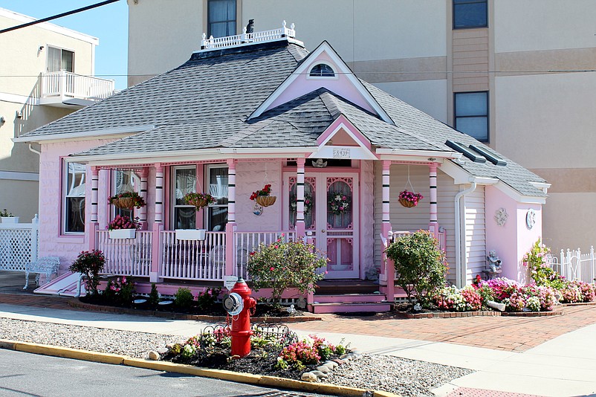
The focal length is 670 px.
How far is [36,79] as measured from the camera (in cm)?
2712

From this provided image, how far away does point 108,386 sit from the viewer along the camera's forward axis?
8.10 m

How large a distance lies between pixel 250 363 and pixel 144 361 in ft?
5.05

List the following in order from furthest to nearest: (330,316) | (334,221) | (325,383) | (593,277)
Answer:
1. (593,277)
2. (334,221)
3. (330,316)
4. (325,383)

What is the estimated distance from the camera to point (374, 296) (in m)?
14.4

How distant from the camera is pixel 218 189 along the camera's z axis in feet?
52.5

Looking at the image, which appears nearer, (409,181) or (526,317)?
(526,317)

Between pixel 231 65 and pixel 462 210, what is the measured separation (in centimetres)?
779

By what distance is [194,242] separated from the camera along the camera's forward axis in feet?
48.6

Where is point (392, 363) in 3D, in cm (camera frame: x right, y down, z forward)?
(127, 223, 912)

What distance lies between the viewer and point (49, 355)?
10.2 m

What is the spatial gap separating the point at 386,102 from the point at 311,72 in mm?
2611

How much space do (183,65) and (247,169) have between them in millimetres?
6181

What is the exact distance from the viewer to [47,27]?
28.1m

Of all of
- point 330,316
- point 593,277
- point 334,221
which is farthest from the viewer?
point 593,277

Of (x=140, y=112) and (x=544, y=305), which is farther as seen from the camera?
(x=140, y=112)

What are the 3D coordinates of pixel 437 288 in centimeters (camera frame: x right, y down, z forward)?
(289, 187, 1400)

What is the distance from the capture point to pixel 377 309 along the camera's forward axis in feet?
46.3

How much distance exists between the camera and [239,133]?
14555 mm

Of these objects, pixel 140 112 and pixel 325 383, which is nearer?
pixel 325 383

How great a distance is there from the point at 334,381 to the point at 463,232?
8.53m

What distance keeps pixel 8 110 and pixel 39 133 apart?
8.53 meters

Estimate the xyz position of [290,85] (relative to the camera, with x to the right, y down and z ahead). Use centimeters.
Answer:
(-19, -275, 1639)
